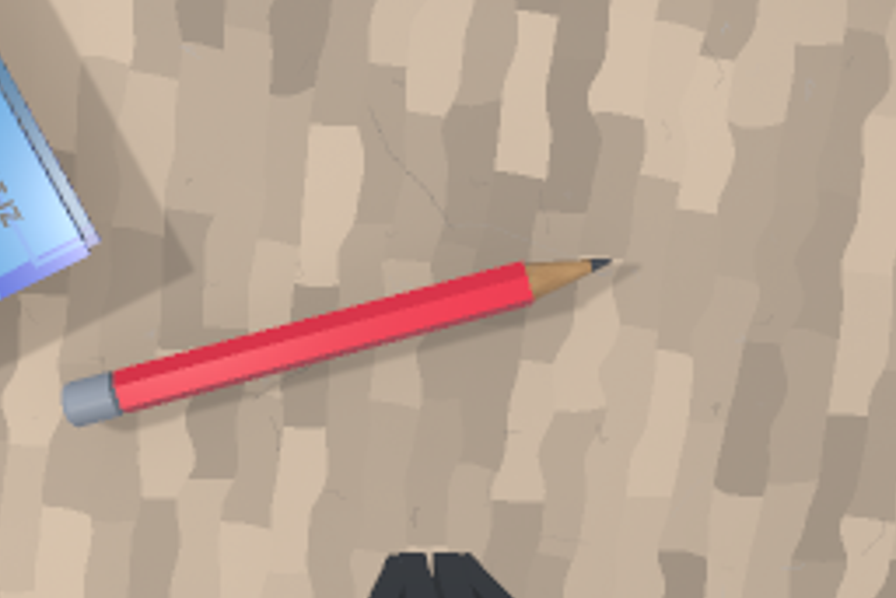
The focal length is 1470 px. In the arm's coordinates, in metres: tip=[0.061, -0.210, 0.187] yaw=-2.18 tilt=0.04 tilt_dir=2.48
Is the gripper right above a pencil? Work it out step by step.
Pencil: at (316, 340)
Going straight down, the gripper lands at: (387, 330)
Offset right in the image ≈ -0.012 m
Offset up in the image ≈ -0.001 m
Image right, in the arm's axes = (cos(yaw), sin(yaw)) = (cos(-2.18), sin(-2.18)) = (-0.572, -0.820)
Image up, in the arm's axes = (-sin(yaw), cos(yaw)) = (0.820, -0.572)
Move = offset right × image right + offset up × image up = -0.012 × (-0.572, -0.820) + (-0.001) × (0.820, -0.572) = (0.006, 0.010) m
Goal = tip + move = (0.061, -0.210) + (0.006, 0.010) = (0.067, -0.200) m
Distance to move = √(0.006² + 0.010²) = 0.012 m
Lined up (within 0.02 m)? 0.012 < 0.02, so yes
